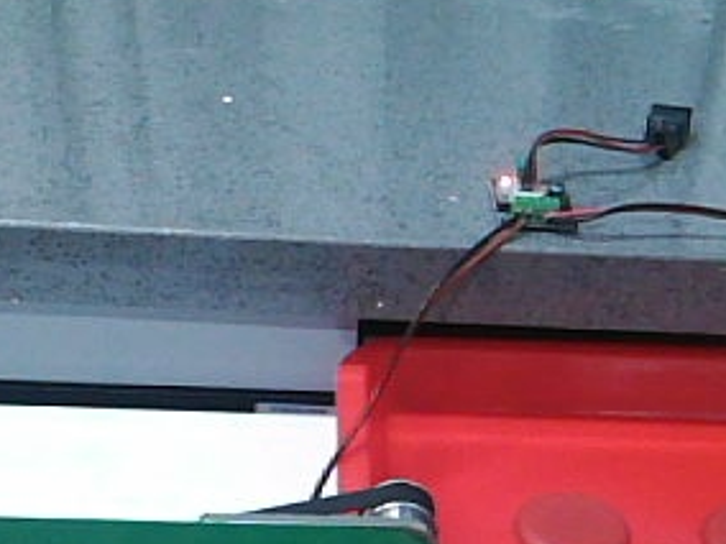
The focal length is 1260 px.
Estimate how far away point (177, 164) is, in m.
0.60
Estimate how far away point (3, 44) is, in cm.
72.1
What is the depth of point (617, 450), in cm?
58.7
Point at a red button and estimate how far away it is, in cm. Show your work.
Position in the image: (573, 535)
Edge pixels: (517, 533), (630, 533)
Span in the image = 630 - 517 = 113 px
Physical span ≈ 3.7 cm
Depth = focal length × physical span / span in the image = 1260 × 3.7 / 113 = 41.3 cm
